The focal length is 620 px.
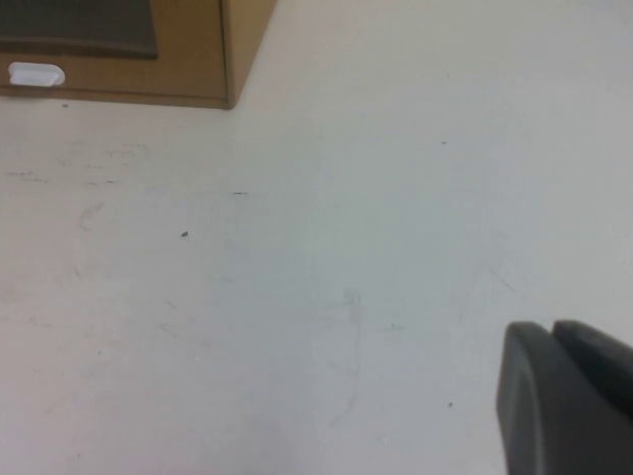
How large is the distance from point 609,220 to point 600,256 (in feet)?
0.12

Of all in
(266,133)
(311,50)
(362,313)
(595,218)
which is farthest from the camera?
(311,50)

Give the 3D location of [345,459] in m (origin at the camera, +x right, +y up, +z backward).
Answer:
(0.011, -0.087, -0.242)

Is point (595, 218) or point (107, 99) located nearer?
point (595, 218)

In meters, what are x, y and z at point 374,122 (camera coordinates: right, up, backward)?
(0.041, 0.081, -0.438)

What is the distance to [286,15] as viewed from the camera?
0.58 meters

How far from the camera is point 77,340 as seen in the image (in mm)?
286

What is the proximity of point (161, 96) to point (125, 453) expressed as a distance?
0.28 m

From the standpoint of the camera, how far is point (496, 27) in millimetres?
566

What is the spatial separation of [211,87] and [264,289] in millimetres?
189

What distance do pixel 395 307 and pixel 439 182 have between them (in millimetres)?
112

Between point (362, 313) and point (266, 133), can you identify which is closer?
point (362, 313)

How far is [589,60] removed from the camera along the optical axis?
0.52 metres

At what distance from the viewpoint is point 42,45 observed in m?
0.43

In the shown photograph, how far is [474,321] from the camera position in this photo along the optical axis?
0.30 metres

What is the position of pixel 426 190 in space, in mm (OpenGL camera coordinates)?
(67, 29, -377)

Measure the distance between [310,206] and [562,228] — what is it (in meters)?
0.14

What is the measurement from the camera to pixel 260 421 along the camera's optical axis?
0.25 metres

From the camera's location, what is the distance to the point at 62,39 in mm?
430

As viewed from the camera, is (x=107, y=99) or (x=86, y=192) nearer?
(x=86, y=192)

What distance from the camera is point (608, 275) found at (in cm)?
32.3

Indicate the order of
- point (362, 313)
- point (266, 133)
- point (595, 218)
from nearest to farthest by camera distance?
point (362, 313) < point (595, 218) < point (266, 133)

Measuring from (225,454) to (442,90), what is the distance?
0.33m
